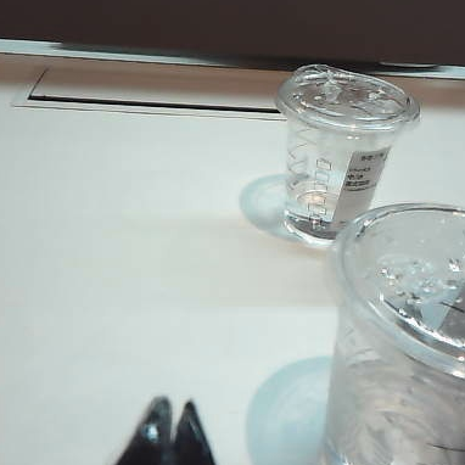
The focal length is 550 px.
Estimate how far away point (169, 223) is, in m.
0.428
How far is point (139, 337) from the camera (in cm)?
32.7
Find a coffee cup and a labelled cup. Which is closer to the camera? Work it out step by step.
Coffee cup: pixel (463, 358), depth ≈ 16.8 cm
Labelled cup: pixel (341, 157), depth ≈ 36.9 cm
Comparison: 16.8 < 36.9
Closer: coffee cup
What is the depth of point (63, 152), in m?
0.506
